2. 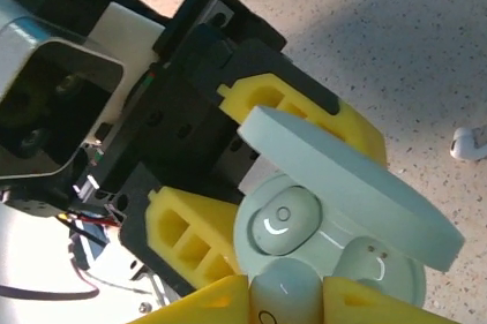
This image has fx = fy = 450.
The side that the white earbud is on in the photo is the right.
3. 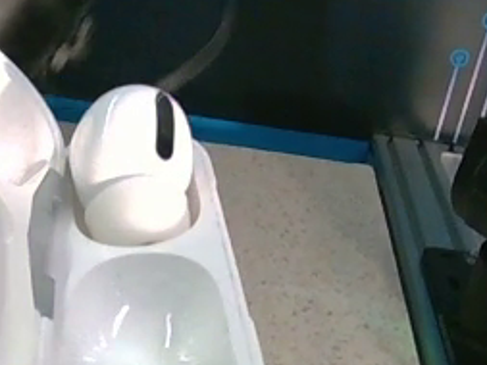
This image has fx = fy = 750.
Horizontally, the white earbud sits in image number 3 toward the left.
